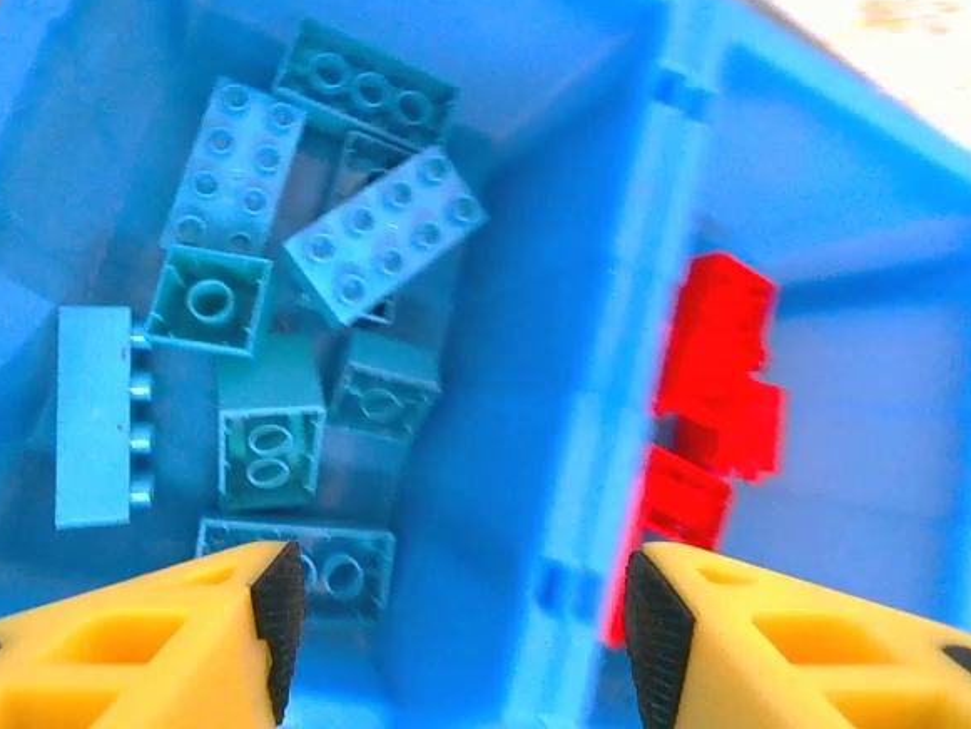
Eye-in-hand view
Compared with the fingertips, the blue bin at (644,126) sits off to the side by 0.046 m right.
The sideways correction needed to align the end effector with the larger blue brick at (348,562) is 0.039 m left.
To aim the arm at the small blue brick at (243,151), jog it 0.075 m left and 0.030 m up.
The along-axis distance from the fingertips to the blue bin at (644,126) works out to 0.110 m.
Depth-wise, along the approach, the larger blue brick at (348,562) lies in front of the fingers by 0.094 m.
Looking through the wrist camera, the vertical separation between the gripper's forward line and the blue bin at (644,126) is 0.045 m up.
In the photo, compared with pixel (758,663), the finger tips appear higher.
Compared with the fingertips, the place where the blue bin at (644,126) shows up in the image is higher.
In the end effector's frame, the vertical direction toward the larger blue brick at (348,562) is down.
